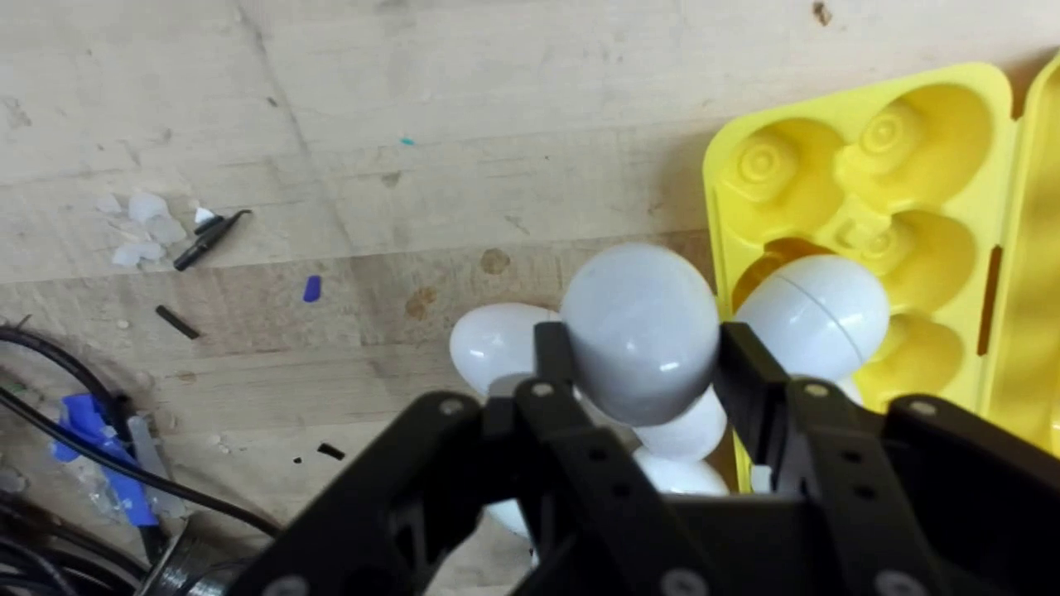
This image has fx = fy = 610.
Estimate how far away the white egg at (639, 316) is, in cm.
16.3
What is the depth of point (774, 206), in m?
0.241
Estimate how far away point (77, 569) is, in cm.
33.3
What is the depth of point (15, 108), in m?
0.230
